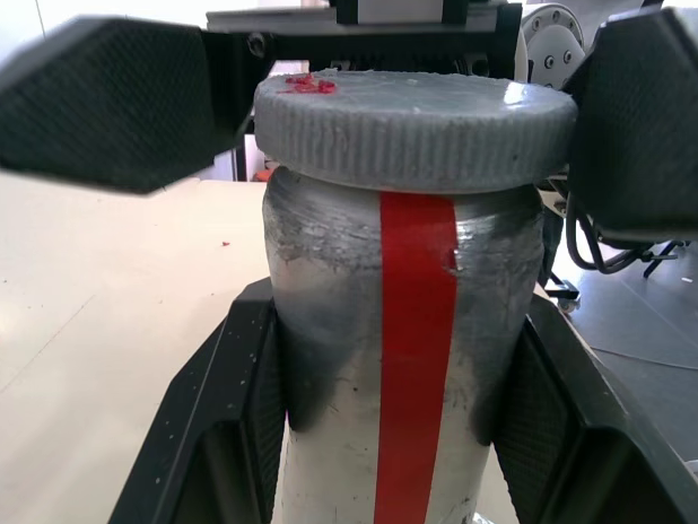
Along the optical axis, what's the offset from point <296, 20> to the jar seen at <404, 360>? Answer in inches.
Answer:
-1.5 inches
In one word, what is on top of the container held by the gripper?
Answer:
Lid
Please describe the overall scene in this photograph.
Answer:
A black gripper surrounds a worn, silver and white cylindrical container with a grey ridged lid and a red vertical stripe. A pale, flat surface extends to the left, while a grey floor with dark cables and equipment is visible on the right.
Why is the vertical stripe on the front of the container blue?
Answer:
The vertical stripe on the container is red, not blue.
